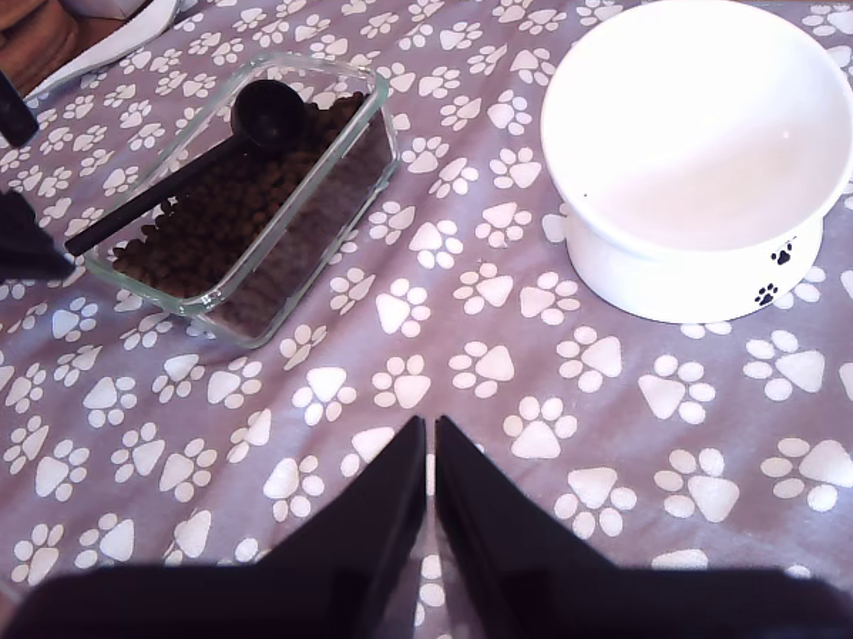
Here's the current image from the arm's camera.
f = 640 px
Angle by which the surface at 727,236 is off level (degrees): 21
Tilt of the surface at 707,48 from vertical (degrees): 44
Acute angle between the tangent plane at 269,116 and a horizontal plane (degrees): 37
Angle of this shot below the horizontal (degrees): 54
